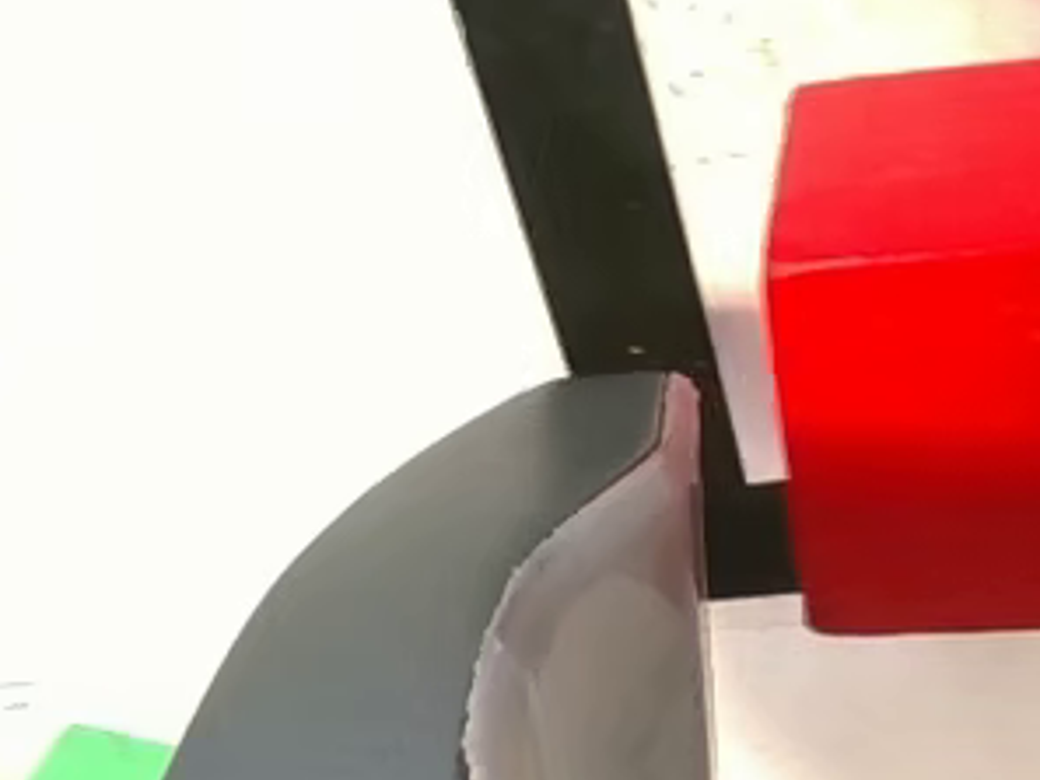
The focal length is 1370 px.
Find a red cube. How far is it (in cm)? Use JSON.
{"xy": [1020, 253], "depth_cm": 10.5}
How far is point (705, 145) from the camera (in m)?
0.14
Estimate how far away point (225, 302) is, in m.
0.16
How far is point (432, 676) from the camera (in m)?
0.08
